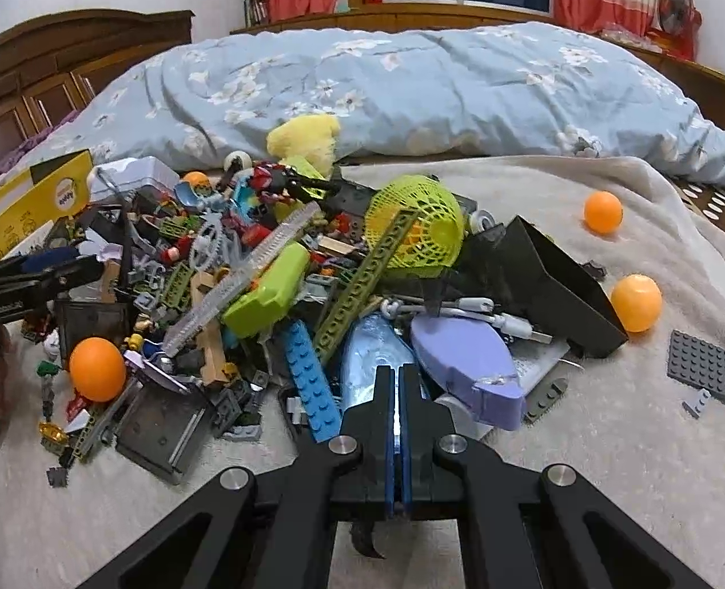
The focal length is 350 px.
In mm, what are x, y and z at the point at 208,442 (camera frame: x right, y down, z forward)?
(-83, 79, 163)

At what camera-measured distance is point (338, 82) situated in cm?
46.9

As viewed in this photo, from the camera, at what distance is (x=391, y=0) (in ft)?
6.32

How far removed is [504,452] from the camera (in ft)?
0.48

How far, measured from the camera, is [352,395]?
16.2 cm

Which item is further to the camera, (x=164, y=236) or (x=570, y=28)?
(x=570, y=28)

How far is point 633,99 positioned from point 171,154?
75.3 centimetres

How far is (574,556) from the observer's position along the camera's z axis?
3.9 cm

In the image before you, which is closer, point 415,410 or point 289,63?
point 415,410

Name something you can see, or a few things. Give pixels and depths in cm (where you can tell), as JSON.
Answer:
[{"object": "yellow cardboard box", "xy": [36, 217]}, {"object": "beige blanket", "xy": [642, 472], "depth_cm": 11.6}, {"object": "grey studded plate", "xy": [720, 380]}, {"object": "blue brick strip", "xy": [312, 380], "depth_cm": 17.0}]

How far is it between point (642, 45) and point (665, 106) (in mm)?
1853

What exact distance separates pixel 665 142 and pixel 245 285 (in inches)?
22.66

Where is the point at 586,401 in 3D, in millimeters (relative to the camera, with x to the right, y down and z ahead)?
(122, 61, 158)

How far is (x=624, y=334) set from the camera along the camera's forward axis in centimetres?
16.7

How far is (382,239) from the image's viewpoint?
0.656ft

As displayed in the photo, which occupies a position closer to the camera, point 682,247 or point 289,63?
point 682,247

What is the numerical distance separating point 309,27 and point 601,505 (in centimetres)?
255.0

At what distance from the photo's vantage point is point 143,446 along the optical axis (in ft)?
0.49
